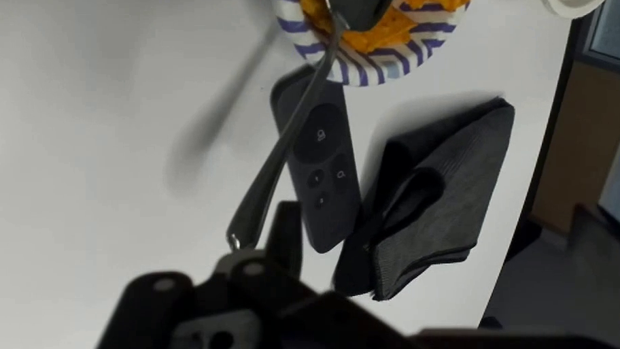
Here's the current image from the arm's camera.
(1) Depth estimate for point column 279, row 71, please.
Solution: 27 centimetres
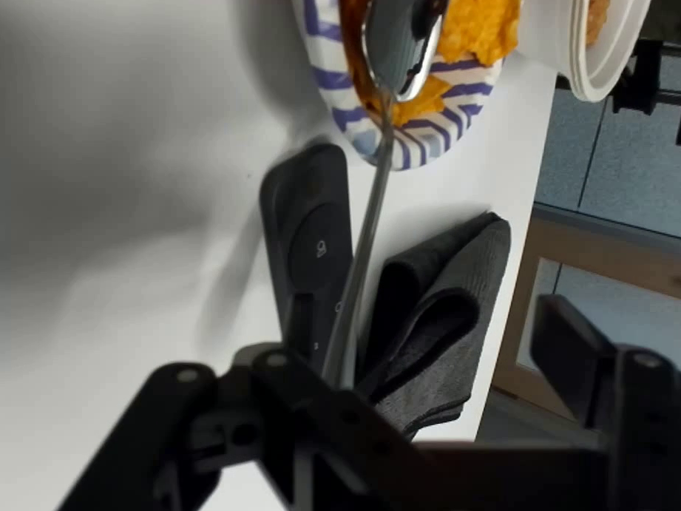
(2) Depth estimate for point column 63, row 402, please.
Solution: 16 centimetres
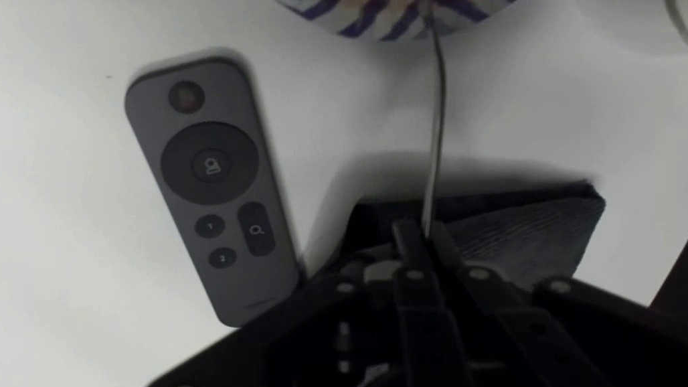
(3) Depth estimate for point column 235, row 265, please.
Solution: 23 centimetres
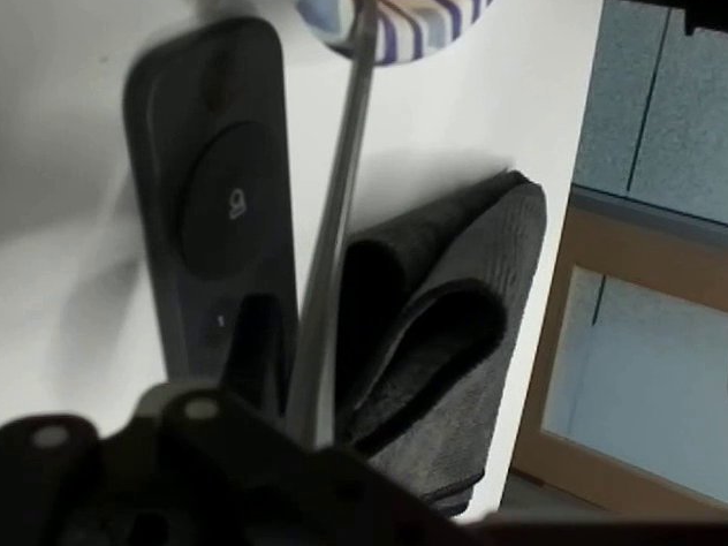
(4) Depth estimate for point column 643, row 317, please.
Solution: 247 centimetres
